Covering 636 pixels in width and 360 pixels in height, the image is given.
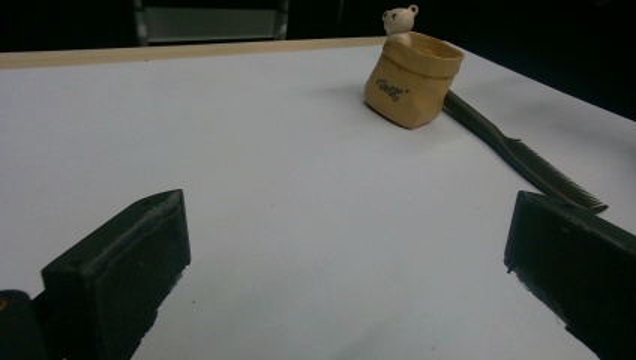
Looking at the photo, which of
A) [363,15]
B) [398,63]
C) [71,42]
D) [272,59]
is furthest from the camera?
[363,15]

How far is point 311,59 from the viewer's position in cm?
45.0

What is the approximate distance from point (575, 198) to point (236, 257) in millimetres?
294

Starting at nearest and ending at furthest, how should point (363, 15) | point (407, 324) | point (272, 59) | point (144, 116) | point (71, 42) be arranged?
point (407, 324)
point (144, 116)
point (272, 59)
point (71, 42)
point (363, 15)

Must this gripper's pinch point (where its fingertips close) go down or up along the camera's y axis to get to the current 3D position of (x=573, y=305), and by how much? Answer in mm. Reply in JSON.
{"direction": "down", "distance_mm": 21}

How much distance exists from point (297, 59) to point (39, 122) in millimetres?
295

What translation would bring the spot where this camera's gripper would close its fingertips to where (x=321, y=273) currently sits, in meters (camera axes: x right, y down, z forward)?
(-0.008, 0.046, 0.073)

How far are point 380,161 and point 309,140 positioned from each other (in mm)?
65

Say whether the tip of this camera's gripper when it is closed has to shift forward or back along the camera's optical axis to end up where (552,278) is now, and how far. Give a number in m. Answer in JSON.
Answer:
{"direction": "back", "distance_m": 0.036}

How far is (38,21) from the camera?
1.155 m

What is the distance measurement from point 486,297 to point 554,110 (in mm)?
410

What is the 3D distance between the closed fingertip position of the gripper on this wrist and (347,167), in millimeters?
159

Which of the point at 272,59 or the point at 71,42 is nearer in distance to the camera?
the point at 272,59

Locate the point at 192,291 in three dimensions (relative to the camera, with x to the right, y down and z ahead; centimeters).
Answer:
(-6.3, 5.6, 16.3)

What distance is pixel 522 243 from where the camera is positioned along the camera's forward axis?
0.085 meters

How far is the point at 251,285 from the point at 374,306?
67 mm

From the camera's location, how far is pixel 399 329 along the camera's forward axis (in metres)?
0.169

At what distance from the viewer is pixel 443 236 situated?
229 mm

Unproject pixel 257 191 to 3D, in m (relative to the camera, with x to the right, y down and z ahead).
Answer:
(-0.043, 0.008, 0.228)

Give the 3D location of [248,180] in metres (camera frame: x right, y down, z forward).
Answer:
(-0.050, 0.000, 0.235)

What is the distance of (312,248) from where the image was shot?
19.9 centimetres

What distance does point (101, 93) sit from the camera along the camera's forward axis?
285mm

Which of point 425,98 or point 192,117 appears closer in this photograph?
point 192,117

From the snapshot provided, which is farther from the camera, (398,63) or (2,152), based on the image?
(398,63)

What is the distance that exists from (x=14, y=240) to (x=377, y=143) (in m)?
0.264

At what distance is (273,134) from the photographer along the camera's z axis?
0.288 meters

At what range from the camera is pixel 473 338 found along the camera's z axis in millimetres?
174
